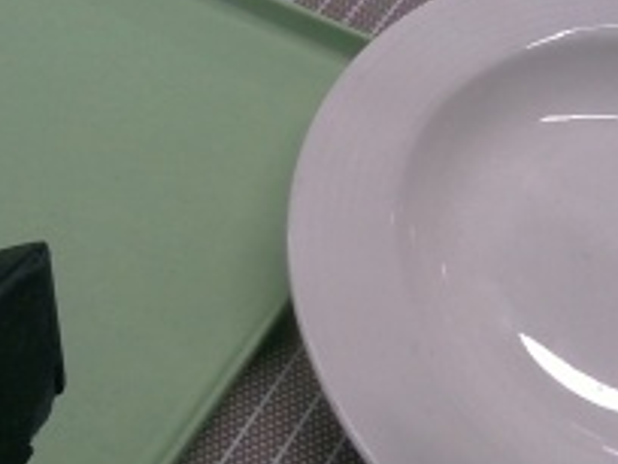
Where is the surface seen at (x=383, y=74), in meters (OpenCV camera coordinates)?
(0.024, -0.050, 0.210)

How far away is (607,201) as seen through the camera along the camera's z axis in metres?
0.209

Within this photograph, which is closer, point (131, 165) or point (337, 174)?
point (337, 174)

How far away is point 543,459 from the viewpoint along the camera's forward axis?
0.544 ft

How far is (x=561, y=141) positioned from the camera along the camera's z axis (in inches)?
8.67

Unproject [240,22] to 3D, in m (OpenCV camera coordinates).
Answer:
(-0.028, -0.085, 0.268)

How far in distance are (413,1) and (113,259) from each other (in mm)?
160

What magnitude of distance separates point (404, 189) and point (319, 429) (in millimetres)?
74

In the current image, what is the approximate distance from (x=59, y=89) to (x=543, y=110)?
0.592 feet

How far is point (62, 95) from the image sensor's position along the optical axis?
25.4 centimetres

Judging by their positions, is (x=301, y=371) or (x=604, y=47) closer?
(x=301, y=371)

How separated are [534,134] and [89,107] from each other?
6.41 inches

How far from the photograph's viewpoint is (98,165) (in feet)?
0.775

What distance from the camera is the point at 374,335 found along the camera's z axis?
17.0 cm

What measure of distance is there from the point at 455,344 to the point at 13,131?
0.581 feet

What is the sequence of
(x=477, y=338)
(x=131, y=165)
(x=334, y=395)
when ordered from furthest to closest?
(x=131, y=165), (x=477, y=338), (x=334, y=395)

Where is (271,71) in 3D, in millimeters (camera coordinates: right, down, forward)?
(-14, -62, 254)

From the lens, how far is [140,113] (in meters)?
0.247

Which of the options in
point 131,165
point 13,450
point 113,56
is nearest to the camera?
point 13,450

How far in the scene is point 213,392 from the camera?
0.188m

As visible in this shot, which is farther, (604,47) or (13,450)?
(604,47)

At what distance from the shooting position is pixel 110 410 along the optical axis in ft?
0.629
